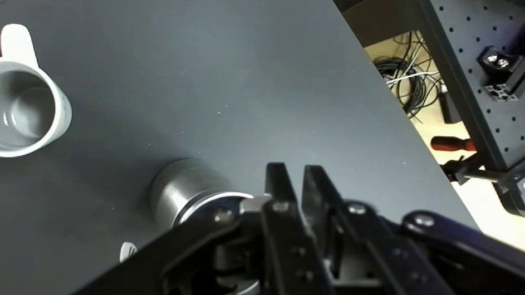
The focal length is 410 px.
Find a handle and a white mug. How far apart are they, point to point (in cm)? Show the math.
Handle: pixel (16, 42), depth ≈ 37.1 cm
White mug: pixel (11, 110), depth ≈ 45.3 cm
Gap in the image plane ≈ 7.2 cm
Depth gap = 45.3 − 37.1 = 8.2 cm
Straight-line distance = √(gap in the image plane² + depth gap²) = √(7.2² + 8.2²) = 10.9 cm
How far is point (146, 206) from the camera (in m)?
0.503
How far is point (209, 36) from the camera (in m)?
0.509
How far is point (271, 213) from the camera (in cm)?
12.5
